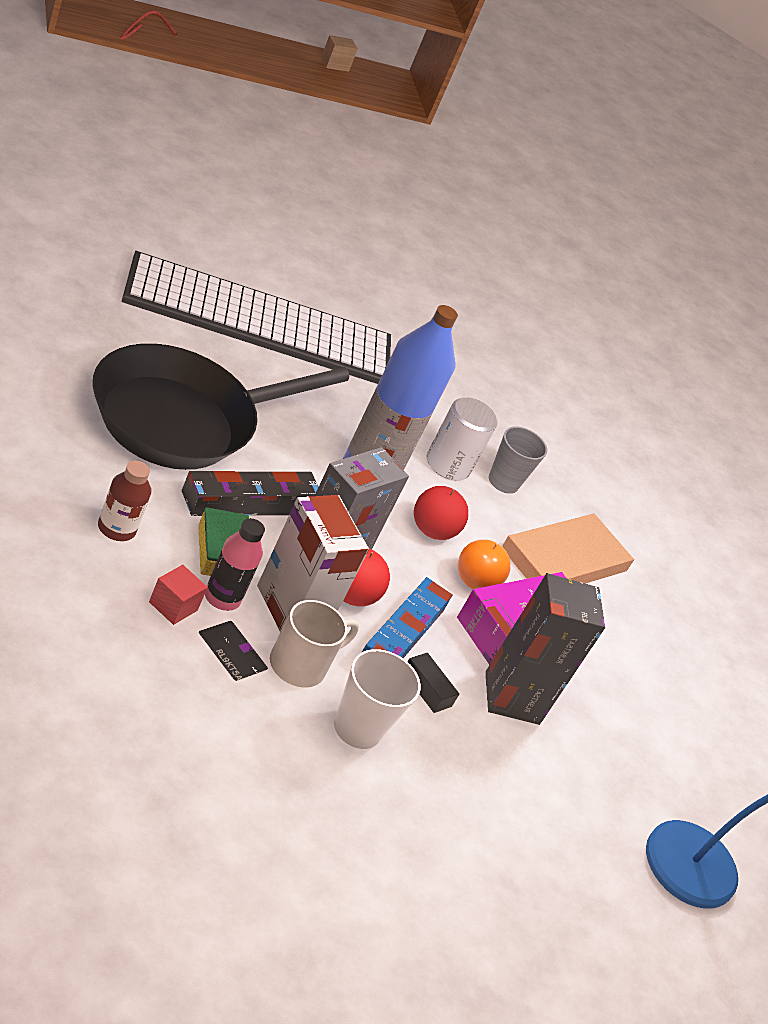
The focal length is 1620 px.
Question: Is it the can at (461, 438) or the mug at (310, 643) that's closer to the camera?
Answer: mug

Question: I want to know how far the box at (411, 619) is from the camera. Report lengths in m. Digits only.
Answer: 2.15

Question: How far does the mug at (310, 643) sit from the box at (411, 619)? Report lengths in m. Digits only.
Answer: 0.21

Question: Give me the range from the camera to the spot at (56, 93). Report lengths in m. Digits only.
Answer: 2.83

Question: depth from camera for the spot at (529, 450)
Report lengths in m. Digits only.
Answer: 2.48

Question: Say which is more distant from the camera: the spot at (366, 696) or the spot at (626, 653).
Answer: spot at (626, 653)

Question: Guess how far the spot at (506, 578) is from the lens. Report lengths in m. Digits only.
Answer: 2.27

